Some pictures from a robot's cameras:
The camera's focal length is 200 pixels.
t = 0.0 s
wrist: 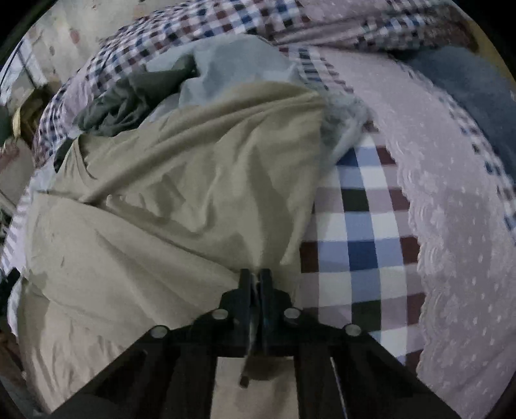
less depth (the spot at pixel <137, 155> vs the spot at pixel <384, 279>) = spot at pixel <384, 279>
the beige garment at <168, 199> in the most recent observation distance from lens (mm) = 153
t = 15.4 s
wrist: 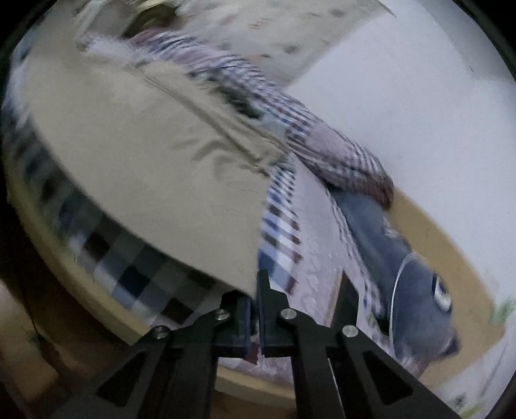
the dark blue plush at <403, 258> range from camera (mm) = 462
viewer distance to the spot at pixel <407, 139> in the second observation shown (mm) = 1170
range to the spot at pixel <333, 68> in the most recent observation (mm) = 1038
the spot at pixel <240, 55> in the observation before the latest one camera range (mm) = 190
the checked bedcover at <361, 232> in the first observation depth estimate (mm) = 141
